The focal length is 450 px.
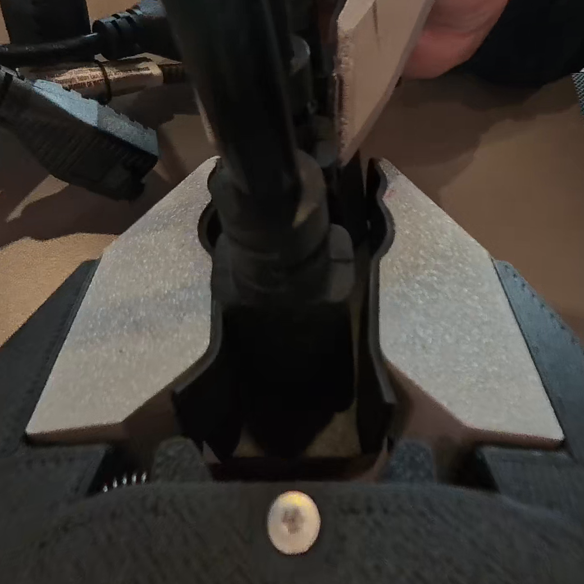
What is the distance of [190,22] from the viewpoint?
0.046 metres

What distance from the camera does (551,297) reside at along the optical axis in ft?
0.701

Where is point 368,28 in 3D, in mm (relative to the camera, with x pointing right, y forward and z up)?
(16, 83, 54)

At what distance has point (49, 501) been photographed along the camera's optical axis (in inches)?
2.41

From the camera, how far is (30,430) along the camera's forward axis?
0.068 meters

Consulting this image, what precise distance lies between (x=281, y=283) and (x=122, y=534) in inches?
1.60

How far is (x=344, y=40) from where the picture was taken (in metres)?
0.082

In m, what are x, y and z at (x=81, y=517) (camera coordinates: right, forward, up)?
(-0.023, 0.056, -0.024)

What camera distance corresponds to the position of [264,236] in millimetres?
73

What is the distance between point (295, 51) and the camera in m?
0.072

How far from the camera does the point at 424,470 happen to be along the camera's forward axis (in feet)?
0.206

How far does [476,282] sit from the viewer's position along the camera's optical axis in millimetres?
89

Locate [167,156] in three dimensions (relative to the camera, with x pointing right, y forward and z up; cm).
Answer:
(-5.6, 19.4, 6.3)

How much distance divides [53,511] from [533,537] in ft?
0.180
